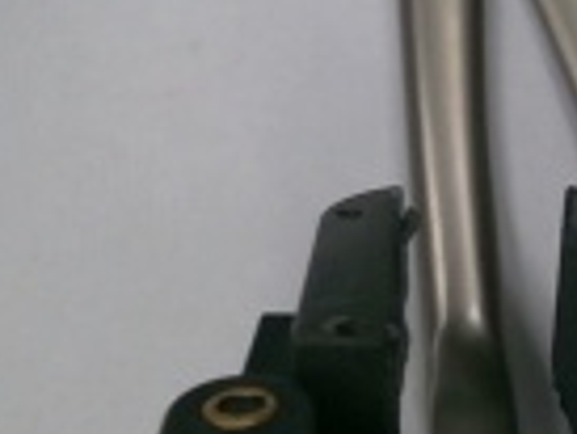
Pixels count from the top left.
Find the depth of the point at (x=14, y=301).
~13.7 centimeters
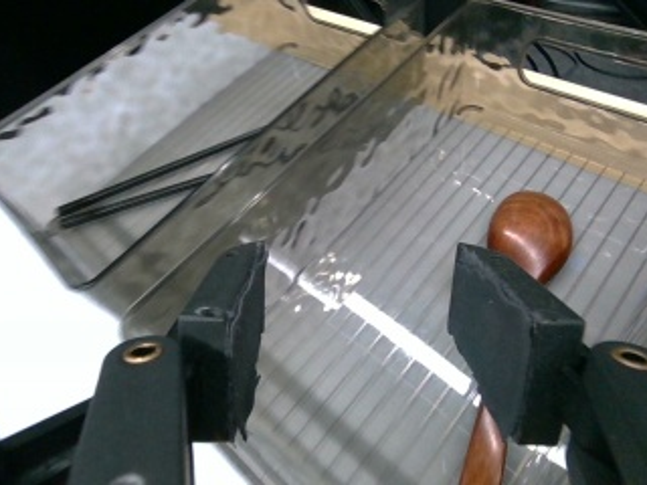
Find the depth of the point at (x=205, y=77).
~35.8 centimeters
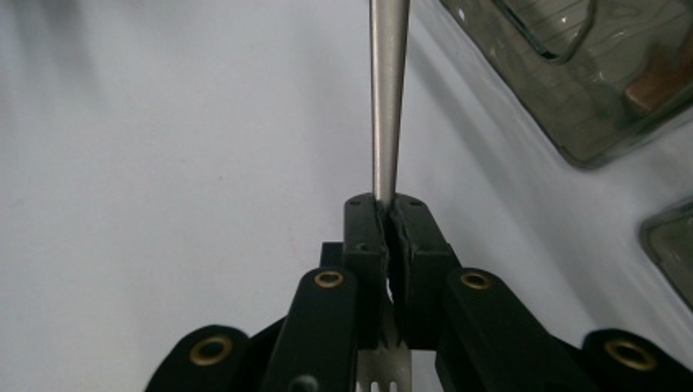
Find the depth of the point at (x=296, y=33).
~18.2 centimeters
